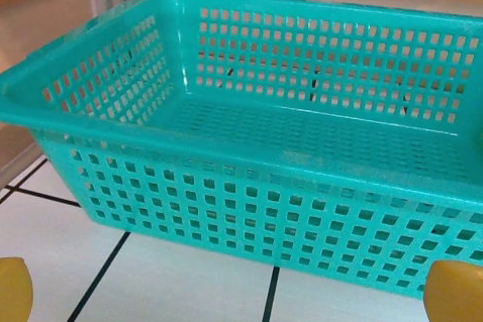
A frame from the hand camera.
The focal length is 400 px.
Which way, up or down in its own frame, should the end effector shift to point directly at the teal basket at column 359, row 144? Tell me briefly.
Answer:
It's down.
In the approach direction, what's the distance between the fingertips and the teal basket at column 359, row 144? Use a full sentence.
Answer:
The approach depth from the fingertips to the teal basket is about 24.7 cm.
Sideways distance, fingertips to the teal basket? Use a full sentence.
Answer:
The off-center distance of the teal basket from the gripper centerline is 12.0 cm right.
